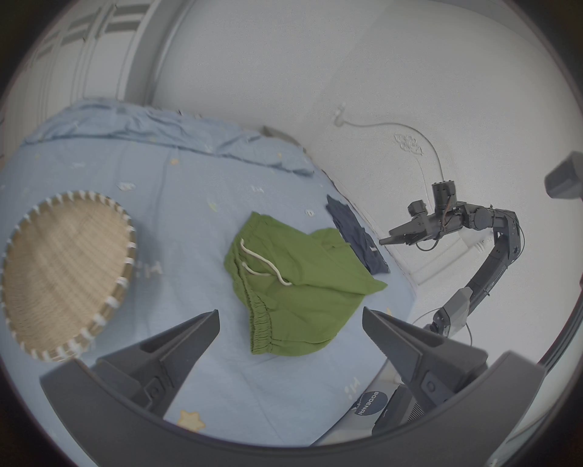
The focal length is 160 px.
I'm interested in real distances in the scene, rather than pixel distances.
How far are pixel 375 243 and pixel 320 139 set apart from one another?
105.7cm

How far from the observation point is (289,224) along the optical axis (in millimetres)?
510

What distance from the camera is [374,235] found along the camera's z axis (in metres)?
0.885

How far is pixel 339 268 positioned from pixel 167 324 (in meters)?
0.451

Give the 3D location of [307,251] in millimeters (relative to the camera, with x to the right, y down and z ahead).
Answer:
(44, 47, 421)

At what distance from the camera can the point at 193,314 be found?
0.212 m

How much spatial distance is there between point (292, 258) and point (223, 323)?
205 millimetres

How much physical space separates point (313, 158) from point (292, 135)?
0.599m

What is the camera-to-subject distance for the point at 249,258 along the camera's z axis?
304 millimetres

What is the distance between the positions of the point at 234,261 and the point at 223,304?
8.1cm

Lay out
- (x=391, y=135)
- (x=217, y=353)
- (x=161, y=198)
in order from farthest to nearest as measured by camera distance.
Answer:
(x=391, y=135)
(x=161, y=198)
(x=217, y=353)

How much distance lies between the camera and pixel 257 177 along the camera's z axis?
61.5 centimetres

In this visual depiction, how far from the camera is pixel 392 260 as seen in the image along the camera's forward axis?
2.567 feet

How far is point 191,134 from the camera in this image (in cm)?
50.5

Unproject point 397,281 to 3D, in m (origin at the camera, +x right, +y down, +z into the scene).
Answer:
(0.519, 0.234, 0.660)

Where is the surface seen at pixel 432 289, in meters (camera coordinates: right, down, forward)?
(0.764, 0.302, 0.642)

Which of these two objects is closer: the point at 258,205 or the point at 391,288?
the point at 258,205

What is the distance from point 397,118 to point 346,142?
422 mm

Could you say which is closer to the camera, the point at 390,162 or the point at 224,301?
the point at 224,301

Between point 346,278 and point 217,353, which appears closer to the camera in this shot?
point 217,353

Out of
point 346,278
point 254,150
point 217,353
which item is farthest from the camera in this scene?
point 254,150

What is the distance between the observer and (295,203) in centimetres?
63.2

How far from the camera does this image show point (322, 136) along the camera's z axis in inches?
50.17
